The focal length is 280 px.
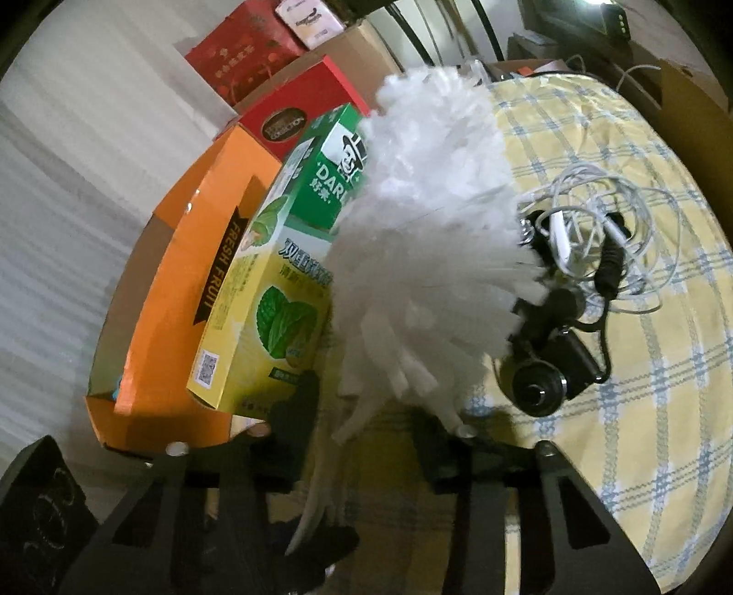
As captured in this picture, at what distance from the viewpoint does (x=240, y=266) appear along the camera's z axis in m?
0.14

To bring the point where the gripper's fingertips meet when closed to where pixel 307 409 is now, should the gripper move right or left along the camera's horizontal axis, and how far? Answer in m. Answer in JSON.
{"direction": "left", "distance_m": 0.020}

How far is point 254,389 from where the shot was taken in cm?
12.1

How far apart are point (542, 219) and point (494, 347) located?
68 millimetres

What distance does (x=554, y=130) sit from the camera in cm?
13.7

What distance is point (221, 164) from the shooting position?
0.18m

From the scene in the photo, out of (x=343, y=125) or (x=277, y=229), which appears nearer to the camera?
(x=277, y=229)

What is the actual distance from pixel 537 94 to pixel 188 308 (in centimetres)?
31.6

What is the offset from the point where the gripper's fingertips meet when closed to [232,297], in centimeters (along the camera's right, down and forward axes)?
(-6.4, -3.9, 0.3)

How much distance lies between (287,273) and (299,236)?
0.072ft

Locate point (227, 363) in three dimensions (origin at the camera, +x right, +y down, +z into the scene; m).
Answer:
(-0.057, 0.026, 0.113)

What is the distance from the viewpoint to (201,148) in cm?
42.9

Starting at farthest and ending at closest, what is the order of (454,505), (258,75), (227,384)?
1. (258,75)
2. (227,384)
3. (454,505)

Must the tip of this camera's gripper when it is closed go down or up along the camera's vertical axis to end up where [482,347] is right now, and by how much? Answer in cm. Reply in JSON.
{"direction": "up", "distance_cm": 2.2}

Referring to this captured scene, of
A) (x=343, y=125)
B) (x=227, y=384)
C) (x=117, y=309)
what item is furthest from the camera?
(x=117, y=309)

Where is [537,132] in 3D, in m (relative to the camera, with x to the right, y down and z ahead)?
(0.129, -0.124, 0.145)

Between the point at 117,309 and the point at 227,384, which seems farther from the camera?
the point at 117,309

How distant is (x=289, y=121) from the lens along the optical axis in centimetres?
50.1

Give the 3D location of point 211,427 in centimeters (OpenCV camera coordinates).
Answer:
(-9.4, 8.0, 15.1)

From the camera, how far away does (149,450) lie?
110mm

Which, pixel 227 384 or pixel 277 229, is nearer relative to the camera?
pixel 227 384

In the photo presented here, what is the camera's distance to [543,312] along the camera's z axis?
8.6 centimetres

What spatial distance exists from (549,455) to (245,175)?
0.26m

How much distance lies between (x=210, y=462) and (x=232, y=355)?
0.06 m

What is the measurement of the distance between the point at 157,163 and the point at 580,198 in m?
0.56

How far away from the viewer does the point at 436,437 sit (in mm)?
80

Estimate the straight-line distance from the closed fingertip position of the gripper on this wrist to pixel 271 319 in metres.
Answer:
0.05
